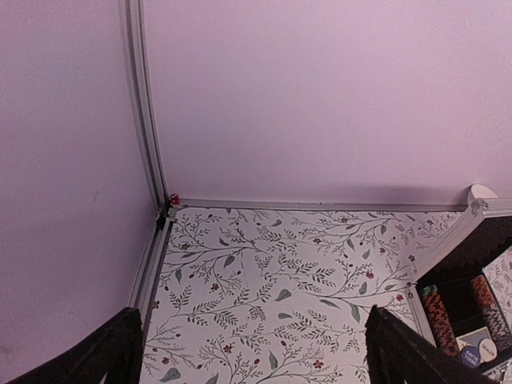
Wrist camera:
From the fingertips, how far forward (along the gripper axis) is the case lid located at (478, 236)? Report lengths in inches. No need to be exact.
8 in.
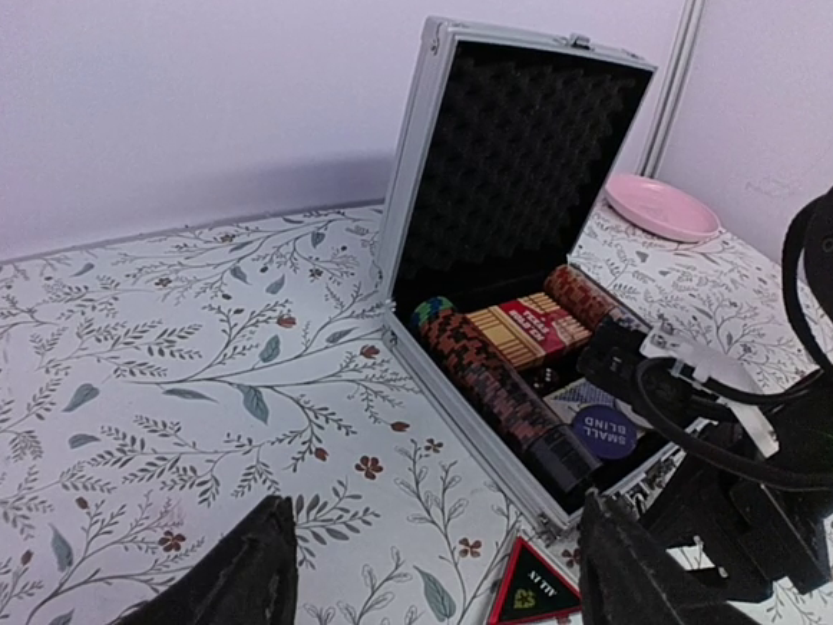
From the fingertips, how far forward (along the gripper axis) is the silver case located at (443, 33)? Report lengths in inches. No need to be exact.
8 in.
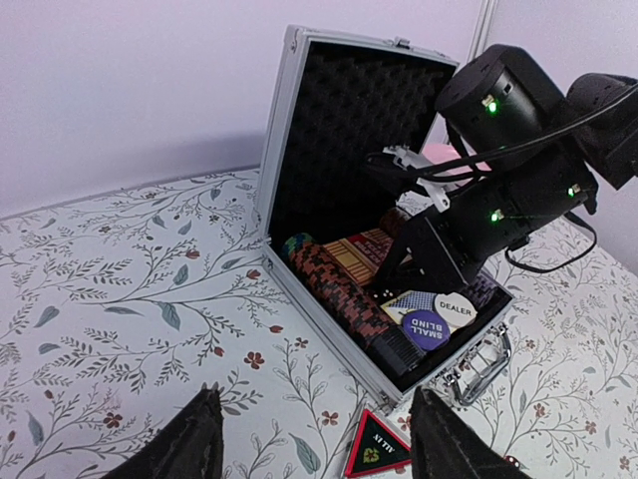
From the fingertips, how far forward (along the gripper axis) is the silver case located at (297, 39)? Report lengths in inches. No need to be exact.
8 in.
